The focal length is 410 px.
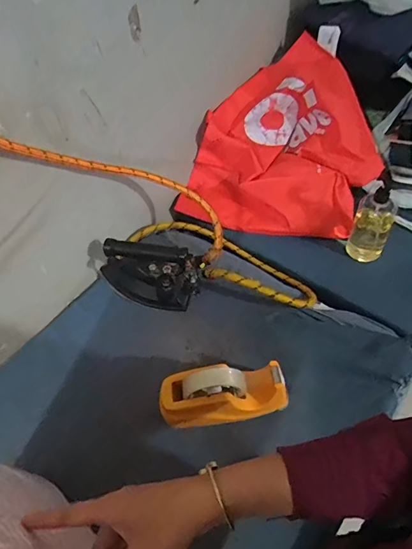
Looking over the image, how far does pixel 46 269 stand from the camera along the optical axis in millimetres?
730

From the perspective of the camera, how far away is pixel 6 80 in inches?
20.18

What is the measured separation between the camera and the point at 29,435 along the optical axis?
701 mm

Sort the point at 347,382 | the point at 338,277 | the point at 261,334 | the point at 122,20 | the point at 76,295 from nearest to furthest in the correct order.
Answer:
the point at 122,20 → the point at 347,382 → the point at 261,334 → the point at 76,295 → the point at 338,277

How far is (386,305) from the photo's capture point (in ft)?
3.068

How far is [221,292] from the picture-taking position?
0.805 meters

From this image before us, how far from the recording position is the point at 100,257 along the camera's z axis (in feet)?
2.661

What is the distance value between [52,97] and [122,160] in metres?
0.188

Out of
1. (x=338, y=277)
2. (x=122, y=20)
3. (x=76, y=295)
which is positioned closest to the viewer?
(x=122, y=20)

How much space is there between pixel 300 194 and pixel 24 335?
644 mm

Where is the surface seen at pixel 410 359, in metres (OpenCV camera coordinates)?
(0.341, 0.142, 0.676)

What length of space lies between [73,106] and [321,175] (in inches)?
20.97

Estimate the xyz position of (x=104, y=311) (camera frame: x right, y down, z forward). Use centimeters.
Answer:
(-19.5, 7.2, 78.4)

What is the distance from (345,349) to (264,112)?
0.565 meters

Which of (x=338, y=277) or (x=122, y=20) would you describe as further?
(x=338, y=277)

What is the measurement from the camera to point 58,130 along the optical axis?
61.2cm

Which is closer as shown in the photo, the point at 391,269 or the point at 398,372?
the point at 398,372

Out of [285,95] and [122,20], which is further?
[285,95]

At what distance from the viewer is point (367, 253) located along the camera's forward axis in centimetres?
87.7

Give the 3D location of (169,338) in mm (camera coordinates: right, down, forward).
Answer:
(-68, 120, 761)

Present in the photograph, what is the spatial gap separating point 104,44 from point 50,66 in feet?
0.322

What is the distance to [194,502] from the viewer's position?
1.041 ft

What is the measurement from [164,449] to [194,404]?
11.5 centimetres
